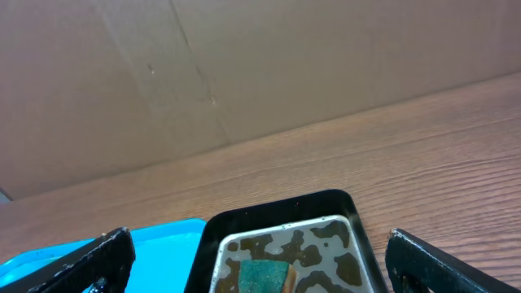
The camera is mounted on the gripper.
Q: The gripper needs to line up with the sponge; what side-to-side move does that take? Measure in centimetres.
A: Right: 0.8cm.
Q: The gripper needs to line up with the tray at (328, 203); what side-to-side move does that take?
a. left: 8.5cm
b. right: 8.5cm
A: b. right: 8.5cm
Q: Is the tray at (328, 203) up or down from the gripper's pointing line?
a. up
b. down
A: b. down
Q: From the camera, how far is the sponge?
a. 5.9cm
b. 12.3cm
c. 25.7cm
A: c. 25.7cm
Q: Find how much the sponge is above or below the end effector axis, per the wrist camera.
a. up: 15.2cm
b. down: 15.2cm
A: b. down: 15.2cm
